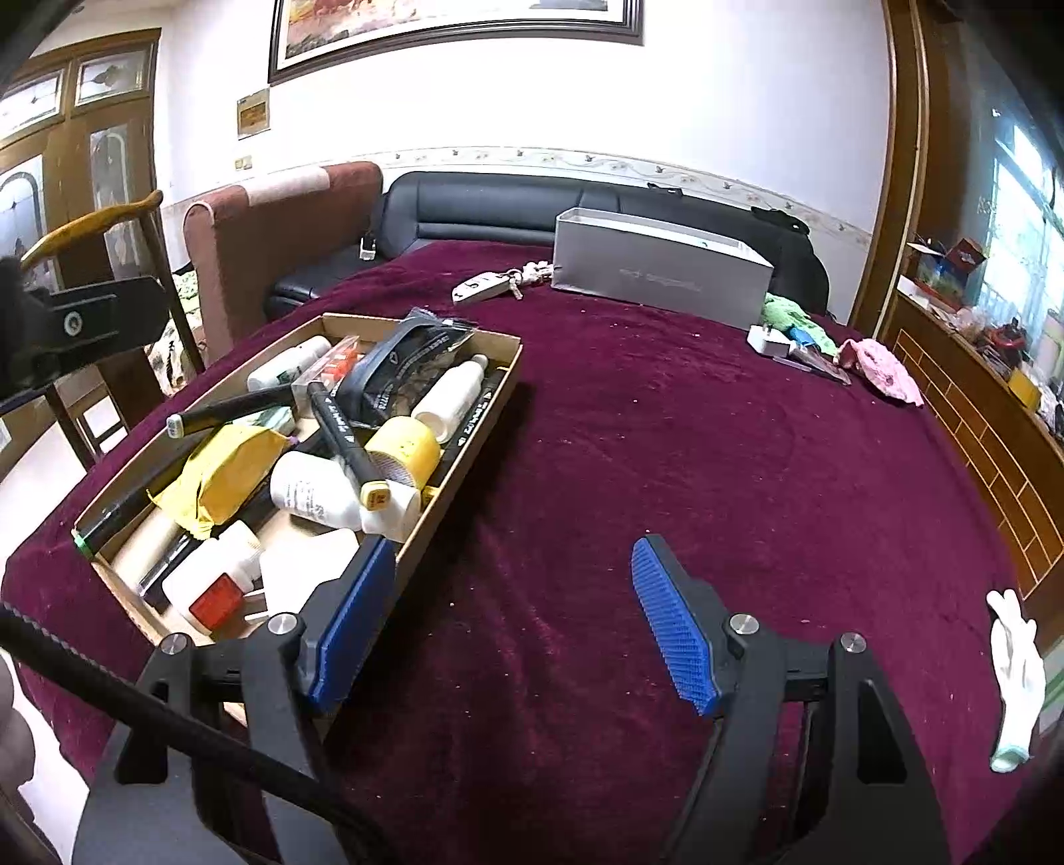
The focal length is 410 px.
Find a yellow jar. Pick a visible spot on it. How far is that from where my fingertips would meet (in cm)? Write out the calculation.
Where the fingertips would meet: pixel (514, 549), depth ≈ 12.9 cm
Yellow jar: pixel (402, 453), depth ≈ 20.4 cm
Forward = object depth - fingertip depth = 20.4 - 12.9 = 7.5 cm
Right of the fingertips ≈ -5.7 cm
Down from the fingertips ≈ -2.8 cm
Total distance = sqrt(forward^2 + right^2 + down^2) = sqrt(7.5^2 + (-5.7)^2 + (-2.8)^2) = 9.8 cm
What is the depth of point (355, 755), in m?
0.119
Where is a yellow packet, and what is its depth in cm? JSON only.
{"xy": [220, 469], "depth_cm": 17.4}
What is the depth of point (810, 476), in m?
0.262
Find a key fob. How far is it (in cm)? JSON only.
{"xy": [479, 285], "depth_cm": 47.7}
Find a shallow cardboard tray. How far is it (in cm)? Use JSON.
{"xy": [433, 510], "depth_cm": 19.1}
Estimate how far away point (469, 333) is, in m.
0.304
